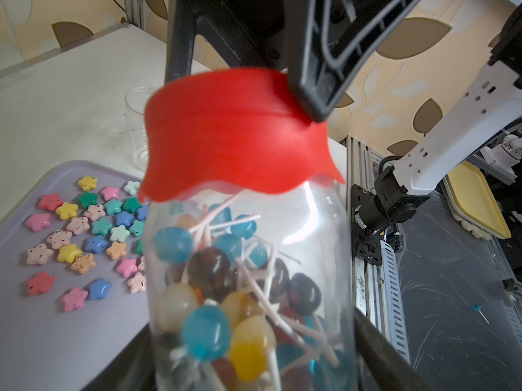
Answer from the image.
Q: Distance, please: fingertips to the purple tray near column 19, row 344.
A: 29.6 cm away.
